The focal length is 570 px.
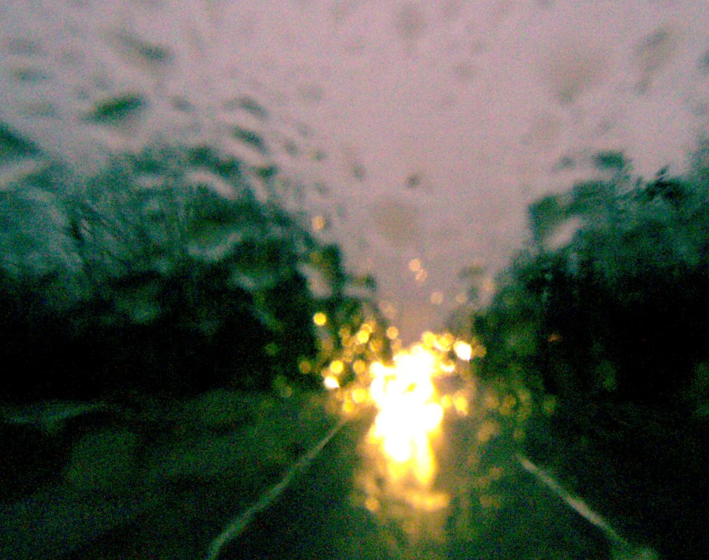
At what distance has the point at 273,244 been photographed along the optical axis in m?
52.2

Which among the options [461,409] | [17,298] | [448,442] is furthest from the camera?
[17,298]

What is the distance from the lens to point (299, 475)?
27.2 feet

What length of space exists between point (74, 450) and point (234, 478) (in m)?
5.39

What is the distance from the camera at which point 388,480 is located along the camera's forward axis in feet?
23.8

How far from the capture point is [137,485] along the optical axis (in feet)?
28.0

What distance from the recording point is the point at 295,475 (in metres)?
8.23

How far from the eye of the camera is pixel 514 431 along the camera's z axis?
1192cm

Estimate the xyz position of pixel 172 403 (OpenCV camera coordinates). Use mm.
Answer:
(-7940, 5559, 25462)

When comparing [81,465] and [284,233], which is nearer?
[81,465]

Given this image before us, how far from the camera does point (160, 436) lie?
14190 mm

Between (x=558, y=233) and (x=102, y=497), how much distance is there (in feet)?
132

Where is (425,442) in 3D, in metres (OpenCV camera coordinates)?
(1.40, 3.17, 10.60)

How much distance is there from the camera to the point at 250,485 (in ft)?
25.9

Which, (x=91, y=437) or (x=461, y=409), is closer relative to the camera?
(x=91, y=437)

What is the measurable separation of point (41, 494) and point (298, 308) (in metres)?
52.9

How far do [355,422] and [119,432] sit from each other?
6.32 m

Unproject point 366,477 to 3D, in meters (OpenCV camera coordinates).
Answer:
(0.19, 2.81, 7.79)

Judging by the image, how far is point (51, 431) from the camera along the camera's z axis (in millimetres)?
15870

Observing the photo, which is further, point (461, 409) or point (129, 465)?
point (461, 409)

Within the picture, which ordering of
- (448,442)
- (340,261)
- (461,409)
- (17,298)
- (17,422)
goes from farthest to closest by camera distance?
(17,298) → (340,261) → (17,422) → (461,409) → (448,442)

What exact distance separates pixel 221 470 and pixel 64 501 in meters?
2.32

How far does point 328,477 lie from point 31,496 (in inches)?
159
